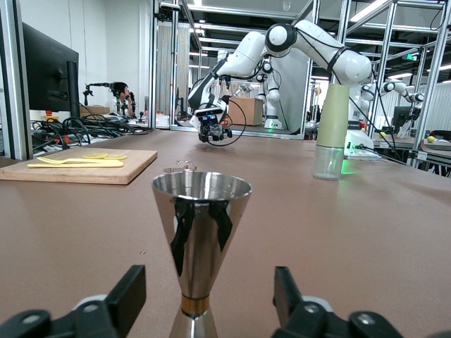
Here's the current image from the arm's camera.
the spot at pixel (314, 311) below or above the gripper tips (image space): below
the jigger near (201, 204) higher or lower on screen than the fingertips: higher
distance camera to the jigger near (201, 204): 10.6 centimeters
